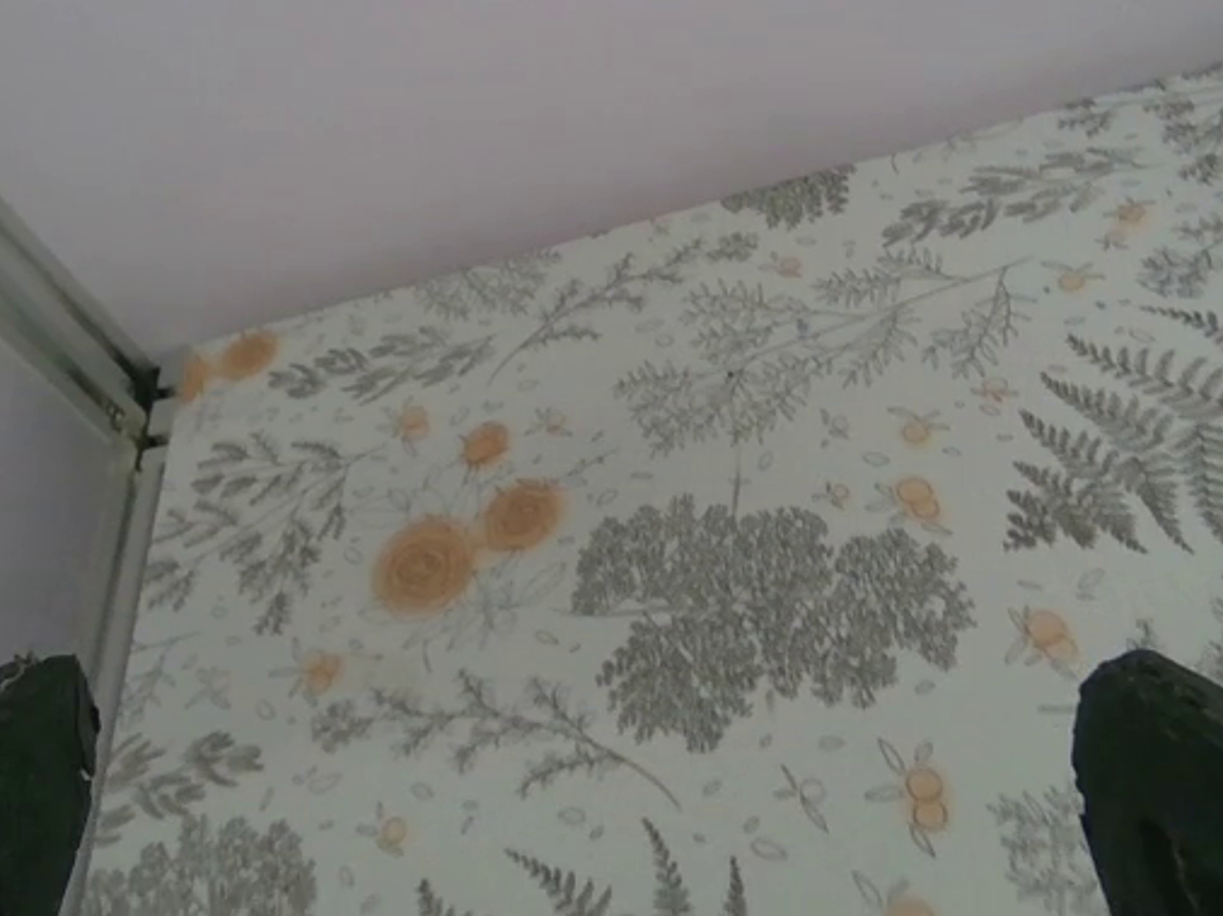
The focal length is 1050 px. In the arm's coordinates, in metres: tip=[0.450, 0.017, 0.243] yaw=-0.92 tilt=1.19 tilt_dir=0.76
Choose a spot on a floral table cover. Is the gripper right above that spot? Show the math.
Floral table cover: pixel (680, 518)
Spot straight below the gripper: below the image
Gap right in the image ≈ -0.025 m
Gap up in the image ≈ 0.166 m
Image right, in the arm's axes = (cos(yaw), sin(yaw)) = (cos(-0.92), sin(-0.92)) = (0.606, -0.796)
Image up, in the arm's axes = (-sin(yaw), cos(yaw)) = (0.796, 0.606)
Move = gap right · image right + gap up · image up = -0.025 · (0.606, -0.796) + 0.166 · (0.796, 0.606) = (0.117, 0.120) m
New position = tip + move = (0.450, 0.017) + (0.117, 0.120) = (0.567, 0.137) m
Distance to move = √(0.117² + 0.120²) = 0.168 m
Lined up (within 0.02 m)? 0.168 ≥ 0.02, so no
